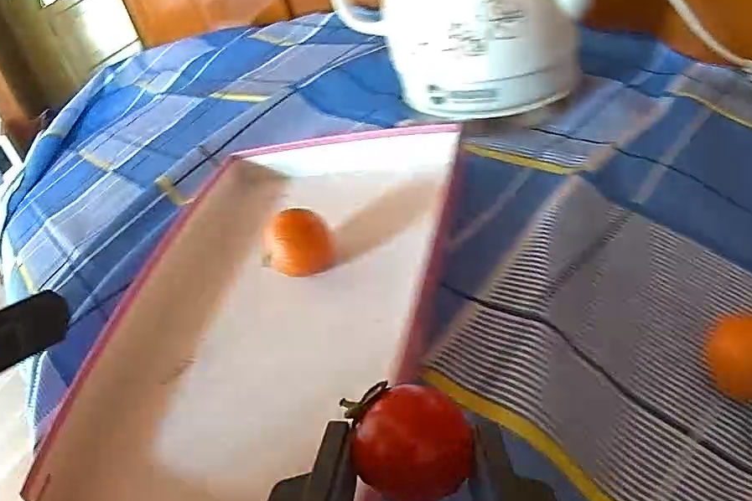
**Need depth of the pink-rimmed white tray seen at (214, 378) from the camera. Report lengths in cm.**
26.3 cm

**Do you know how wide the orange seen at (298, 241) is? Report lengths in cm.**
3.8 cm

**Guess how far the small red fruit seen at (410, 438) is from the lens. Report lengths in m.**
0.109 m

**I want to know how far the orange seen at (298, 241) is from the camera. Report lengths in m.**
0.278 m

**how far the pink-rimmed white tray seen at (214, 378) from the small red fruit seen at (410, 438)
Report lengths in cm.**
18.7 cm

